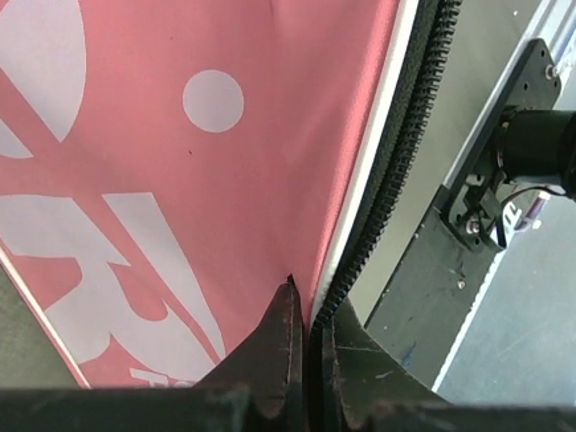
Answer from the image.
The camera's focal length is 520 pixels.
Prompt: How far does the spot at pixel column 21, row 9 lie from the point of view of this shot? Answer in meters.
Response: 0.187 m

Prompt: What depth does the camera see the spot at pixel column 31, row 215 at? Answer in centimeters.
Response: 21.9 cm

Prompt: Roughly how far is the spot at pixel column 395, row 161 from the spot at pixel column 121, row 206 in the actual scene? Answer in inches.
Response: 5.5 in

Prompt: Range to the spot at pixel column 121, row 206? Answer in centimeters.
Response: 20.7 cm

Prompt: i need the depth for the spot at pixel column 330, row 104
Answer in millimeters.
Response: 112 mm

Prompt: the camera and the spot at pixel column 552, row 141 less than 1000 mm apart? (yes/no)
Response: Yes

